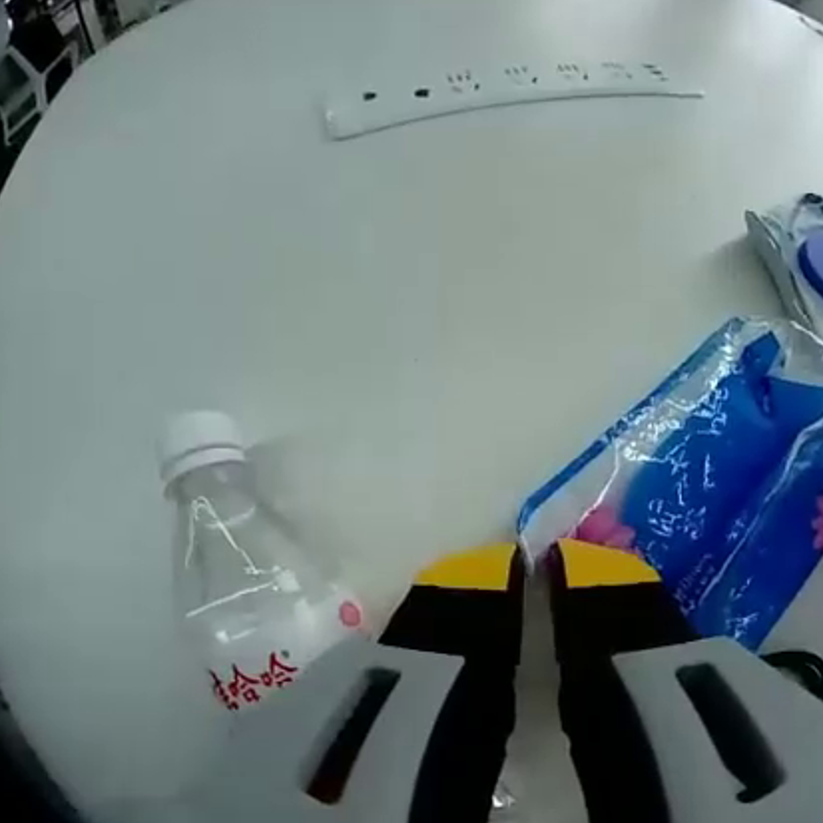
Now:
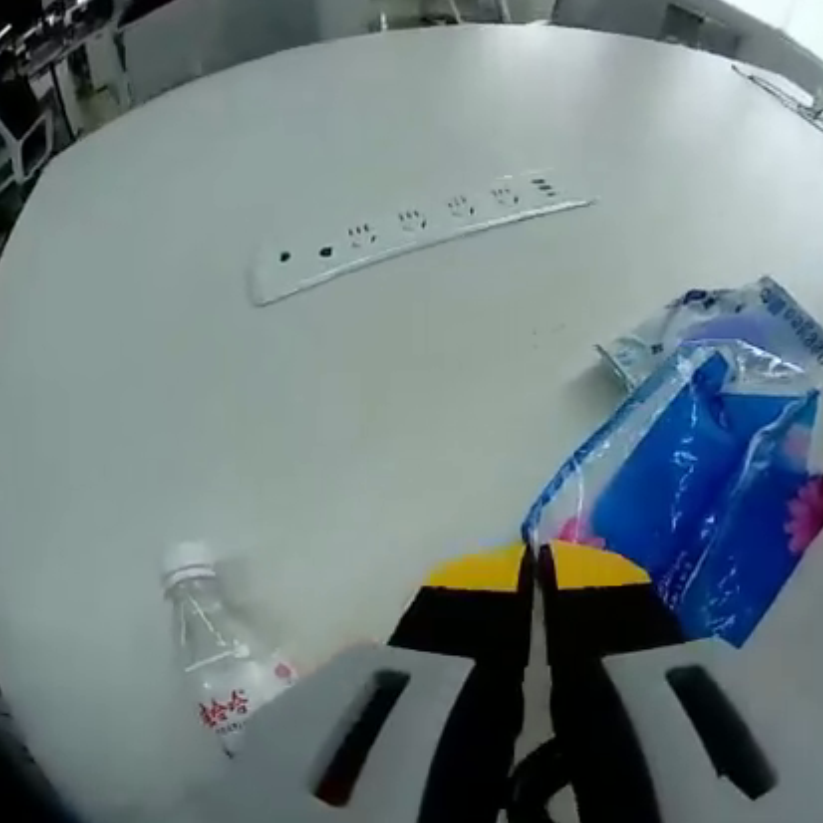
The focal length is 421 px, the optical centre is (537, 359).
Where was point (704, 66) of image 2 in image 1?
[771, 11]
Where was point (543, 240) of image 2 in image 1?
[662, 115]
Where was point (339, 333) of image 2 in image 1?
[442, 169]
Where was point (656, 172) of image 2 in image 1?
[755, 85]
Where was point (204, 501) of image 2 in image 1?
[238, 365]
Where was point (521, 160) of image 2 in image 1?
[626, 46]
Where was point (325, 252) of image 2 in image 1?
[421, 93]
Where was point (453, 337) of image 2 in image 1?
[582, 186]
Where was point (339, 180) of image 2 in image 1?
[430, 37]
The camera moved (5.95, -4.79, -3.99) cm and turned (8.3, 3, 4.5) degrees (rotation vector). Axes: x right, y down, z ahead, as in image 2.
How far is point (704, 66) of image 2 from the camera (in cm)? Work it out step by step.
Same point in image 1: (771, 11)
Lens distortion: too large to triangulate
Depth by eye ≈ 84.2 cm
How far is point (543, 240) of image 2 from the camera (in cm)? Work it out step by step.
Same point in image 1: (662, 115)
Lens distortion: too large to triangulate
Depth by eye ≈ 32.5 cm
